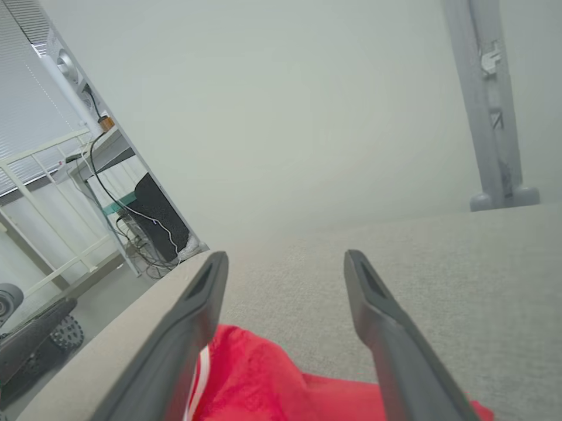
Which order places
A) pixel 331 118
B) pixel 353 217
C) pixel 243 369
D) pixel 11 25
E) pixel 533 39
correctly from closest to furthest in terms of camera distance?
1. pixel 243 369
2. pixel 533 39
3. pixel 331 118
4. pixel 353 217
5. pixel 11 25

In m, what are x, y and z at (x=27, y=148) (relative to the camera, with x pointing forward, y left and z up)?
(2.472, 2.184, 0.534)

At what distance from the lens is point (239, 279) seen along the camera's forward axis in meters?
0.440

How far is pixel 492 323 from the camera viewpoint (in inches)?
7.74

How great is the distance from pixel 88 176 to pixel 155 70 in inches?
38.90

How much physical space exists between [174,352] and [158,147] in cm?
106.9

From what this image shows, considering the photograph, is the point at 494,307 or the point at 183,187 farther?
the point at 183,187

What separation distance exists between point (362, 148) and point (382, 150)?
0.045 meters

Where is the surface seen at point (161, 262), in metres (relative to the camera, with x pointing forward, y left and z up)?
(1.788, 0.751, -0.328)

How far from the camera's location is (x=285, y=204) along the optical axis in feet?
2.837

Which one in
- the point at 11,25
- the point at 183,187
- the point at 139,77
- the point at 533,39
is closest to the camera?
the point at 533,39

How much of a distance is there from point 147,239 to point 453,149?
1.677m

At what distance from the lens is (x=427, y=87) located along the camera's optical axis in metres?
0.543

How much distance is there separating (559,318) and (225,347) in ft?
0.785

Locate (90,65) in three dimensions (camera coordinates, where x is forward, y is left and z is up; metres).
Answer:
(0.979, 0.634, 0.481)

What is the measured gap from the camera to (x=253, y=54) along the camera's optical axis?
679mm

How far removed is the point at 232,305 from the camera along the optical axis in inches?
14.90

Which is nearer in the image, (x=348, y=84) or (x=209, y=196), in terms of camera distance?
(x=348, y=84)

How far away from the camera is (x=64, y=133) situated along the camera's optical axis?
266.4 cm

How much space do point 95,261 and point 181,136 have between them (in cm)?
242.4

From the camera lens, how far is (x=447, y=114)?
547 millimetres

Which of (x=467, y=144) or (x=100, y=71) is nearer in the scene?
(x=467, y=144)

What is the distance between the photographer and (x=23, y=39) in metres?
2.480
